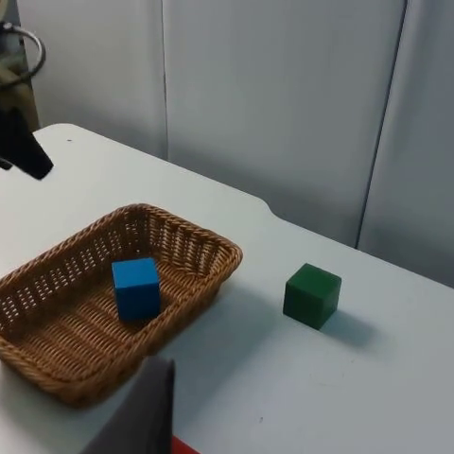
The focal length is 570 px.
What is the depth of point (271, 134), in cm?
91.8
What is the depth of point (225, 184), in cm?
103.6
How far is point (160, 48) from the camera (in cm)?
99.6
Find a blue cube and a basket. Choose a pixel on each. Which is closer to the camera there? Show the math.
Blue cube: pixel (137, 288), depth ≈ 65.8 cm
Basket: pixel (44, 368), depth ≈ 54.6 cm
Compare the depths: 54.6 < 65.8
Answer: basket
